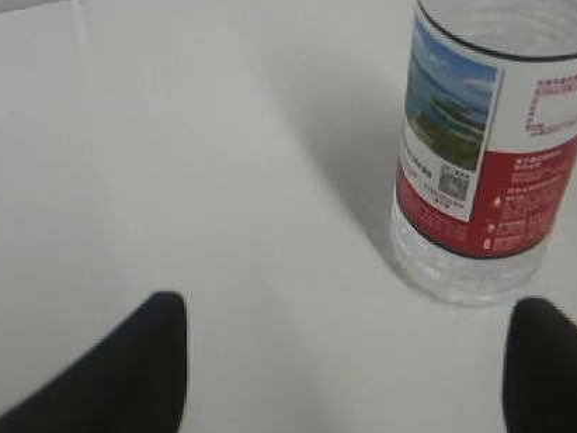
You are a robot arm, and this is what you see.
The distance from the fingertips to the red label is 11.1 cm.
